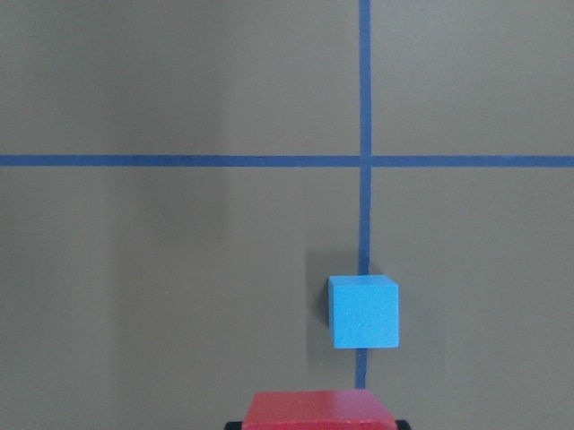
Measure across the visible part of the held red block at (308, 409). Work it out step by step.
Real span ~ 5.1 cm
Opposite edges: (248, 409), (386, 409)
Apparent span = 386 - 248 = 138 px
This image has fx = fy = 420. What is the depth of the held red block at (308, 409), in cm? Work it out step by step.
Distance = focal length * real span / apparent span = 420 * 5.1 / 138 = 15.5 cm
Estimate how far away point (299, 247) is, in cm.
37.2
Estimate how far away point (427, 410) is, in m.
0.373
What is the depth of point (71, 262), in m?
0.375
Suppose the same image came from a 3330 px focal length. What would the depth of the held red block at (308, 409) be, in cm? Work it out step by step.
Distance = focal length * real span / apparent span = 3330 * 5.1 / 138 = 123.1 cm
